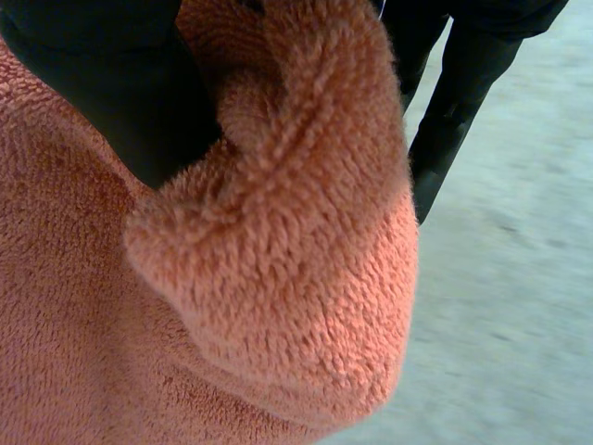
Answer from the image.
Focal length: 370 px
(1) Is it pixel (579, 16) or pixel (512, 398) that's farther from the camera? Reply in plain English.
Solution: pixel (579, 16)
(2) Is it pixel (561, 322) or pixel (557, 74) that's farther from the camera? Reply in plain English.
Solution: pixel (557, 74)
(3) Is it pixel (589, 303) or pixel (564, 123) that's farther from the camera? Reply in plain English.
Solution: pixel (564, 123)
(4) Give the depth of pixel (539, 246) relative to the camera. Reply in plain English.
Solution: Roughly 49.2 cm from the viewpoint.
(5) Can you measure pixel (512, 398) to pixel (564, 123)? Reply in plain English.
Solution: It's about 40.3 cm.
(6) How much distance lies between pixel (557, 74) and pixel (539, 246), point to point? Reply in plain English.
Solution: Somewhere around 29.0 cm.
